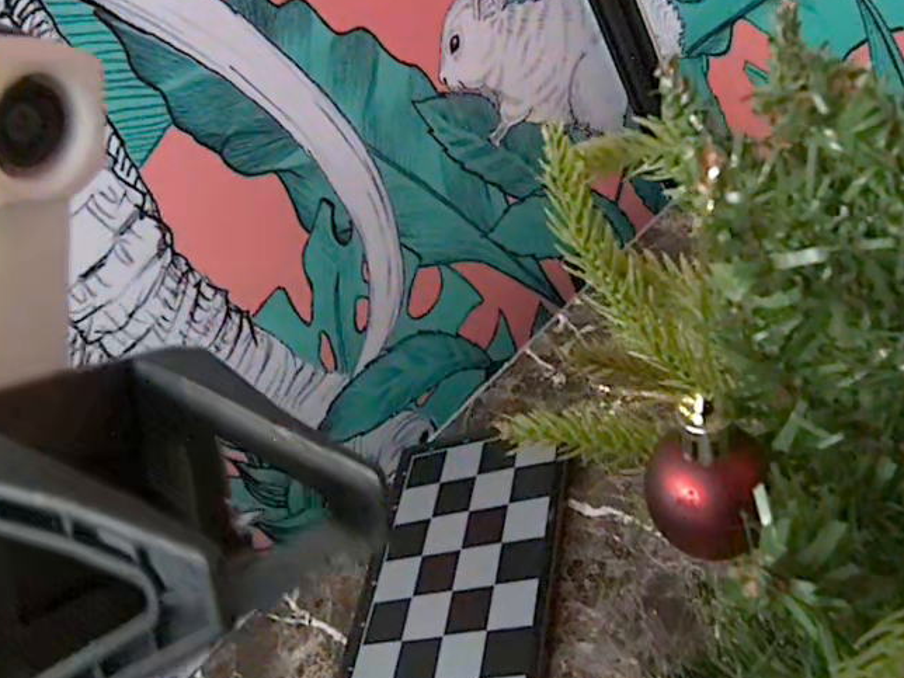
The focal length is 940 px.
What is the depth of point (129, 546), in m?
0.165
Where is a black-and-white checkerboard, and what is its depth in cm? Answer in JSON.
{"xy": [451, 632], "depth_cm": 59.7}
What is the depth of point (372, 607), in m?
0.642
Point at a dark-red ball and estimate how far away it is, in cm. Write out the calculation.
Pixel: (703, 475)
Edge pixels: (700, 557), (707, 440)
Apparent size = √((707 − 700)² + (557 − 440)²) = 117 px
Real size ≈ 2.3 cm
Depth = focal length × real size / apparent size = 940 × 2.3 / 117 = 18.5 cm
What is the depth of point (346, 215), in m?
0.764
